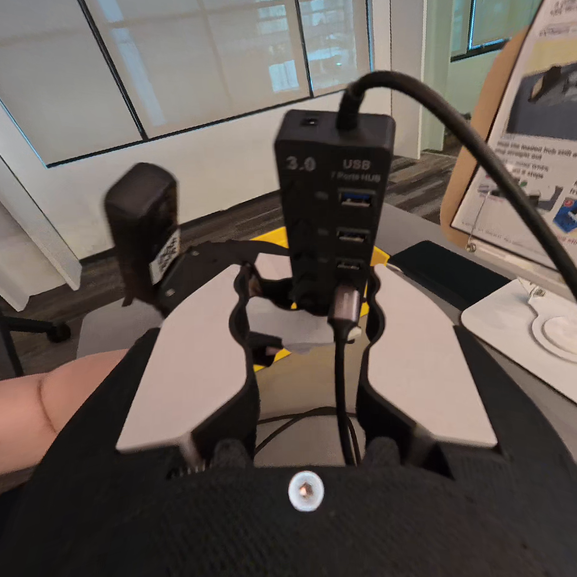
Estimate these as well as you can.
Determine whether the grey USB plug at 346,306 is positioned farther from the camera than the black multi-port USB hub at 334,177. Yes
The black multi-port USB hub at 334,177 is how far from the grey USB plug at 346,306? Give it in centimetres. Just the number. 7.4
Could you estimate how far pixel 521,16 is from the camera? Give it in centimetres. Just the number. 333.9
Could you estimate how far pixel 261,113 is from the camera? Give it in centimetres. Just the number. 264.8
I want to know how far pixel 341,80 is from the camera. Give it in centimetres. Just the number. 285.3
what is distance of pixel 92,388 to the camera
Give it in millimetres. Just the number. 355
